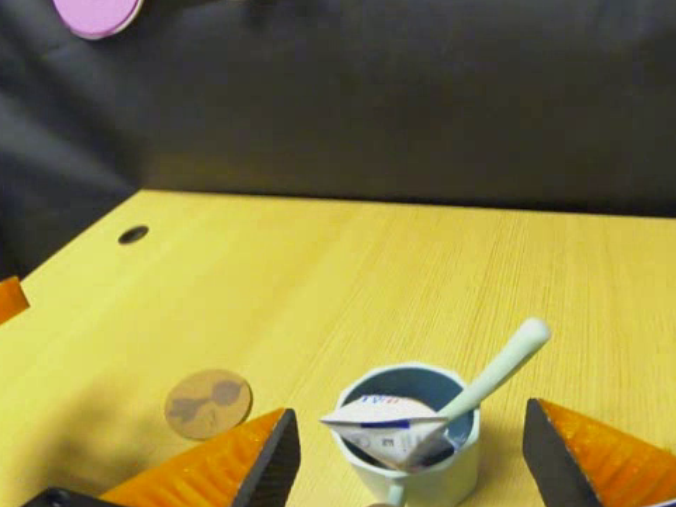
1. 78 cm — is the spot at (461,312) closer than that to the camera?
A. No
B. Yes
B
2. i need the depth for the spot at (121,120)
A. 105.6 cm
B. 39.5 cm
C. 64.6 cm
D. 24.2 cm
C
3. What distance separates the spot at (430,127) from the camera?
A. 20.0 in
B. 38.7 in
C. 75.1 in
A
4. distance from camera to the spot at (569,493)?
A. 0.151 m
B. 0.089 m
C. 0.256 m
B
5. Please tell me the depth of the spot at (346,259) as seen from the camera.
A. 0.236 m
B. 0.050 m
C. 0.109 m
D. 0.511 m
D
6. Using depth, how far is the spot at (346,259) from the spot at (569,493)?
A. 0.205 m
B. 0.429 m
B
